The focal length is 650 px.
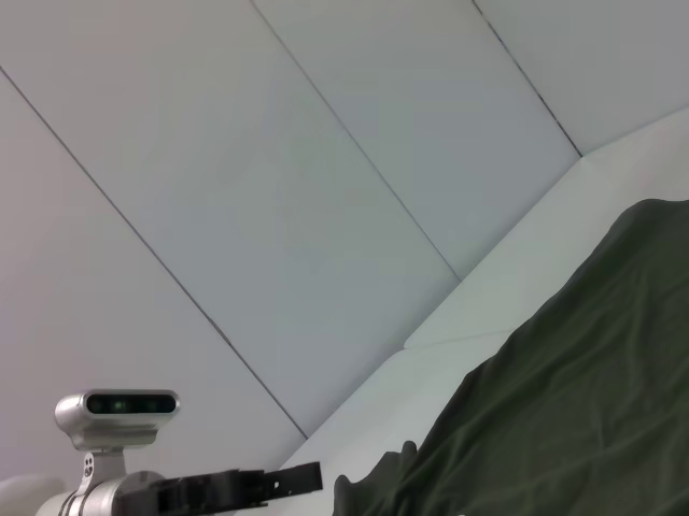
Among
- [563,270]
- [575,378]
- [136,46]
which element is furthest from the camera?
[136,46]

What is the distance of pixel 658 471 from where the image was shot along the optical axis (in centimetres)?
40.8

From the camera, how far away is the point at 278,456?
95.9 centimetres

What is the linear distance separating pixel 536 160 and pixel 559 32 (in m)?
0.233

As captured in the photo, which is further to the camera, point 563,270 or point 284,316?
point 284,316

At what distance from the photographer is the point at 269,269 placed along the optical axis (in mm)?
1010

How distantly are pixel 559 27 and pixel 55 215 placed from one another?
0.887m

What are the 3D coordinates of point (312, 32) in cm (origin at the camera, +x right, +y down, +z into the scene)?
(-6.4, -38.5, 110.1)

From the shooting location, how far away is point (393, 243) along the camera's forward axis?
3.650 feet

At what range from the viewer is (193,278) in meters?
0.958

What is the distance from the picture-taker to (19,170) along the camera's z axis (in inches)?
34.66

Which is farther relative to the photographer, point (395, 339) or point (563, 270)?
point (395, 339)

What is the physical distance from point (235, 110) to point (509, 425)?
26.43 inches

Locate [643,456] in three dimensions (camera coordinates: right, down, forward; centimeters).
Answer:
(19.1, 12.7, 43.0)

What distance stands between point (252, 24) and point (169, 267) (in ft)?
1.373

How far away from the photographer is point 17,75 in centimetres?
89.5

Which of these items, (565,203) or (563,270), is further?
(565,203)

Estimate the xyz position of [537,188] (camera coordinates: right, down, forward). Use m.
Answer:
(0.358, -0.140, 1.253)

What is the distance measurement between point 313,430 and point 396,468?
372 mm

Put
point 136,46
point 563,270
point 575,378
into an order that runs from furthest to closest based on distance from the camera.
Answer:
point 136,46 → point 563,270 → point 575,378

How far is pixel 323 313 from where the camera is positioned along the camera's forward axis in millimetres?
1034

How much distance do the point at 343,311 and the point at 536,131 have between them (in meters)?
0.547

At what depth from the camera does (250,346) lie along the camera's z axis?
0.976 m
